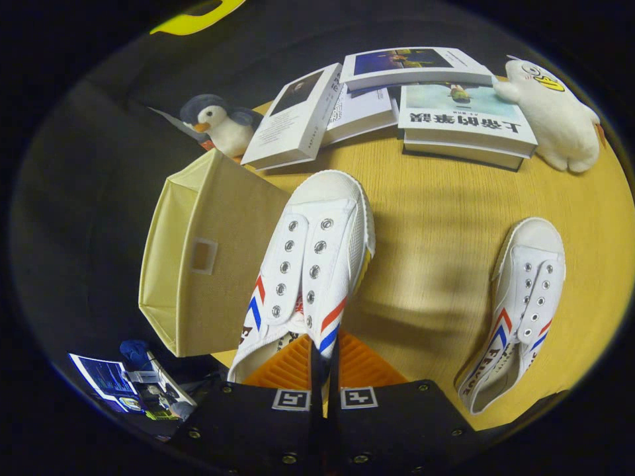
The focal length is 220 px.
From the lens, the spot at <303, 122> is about 27.3 cm away.
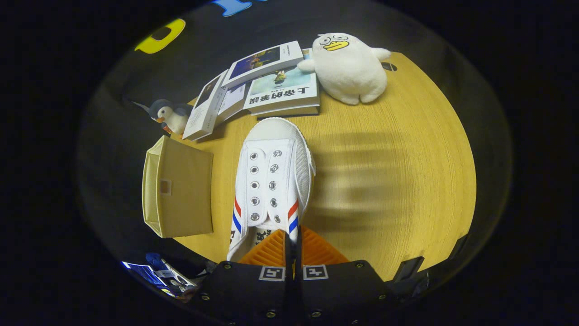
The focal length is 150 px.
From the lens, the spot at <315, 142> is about 30.4 cm away.
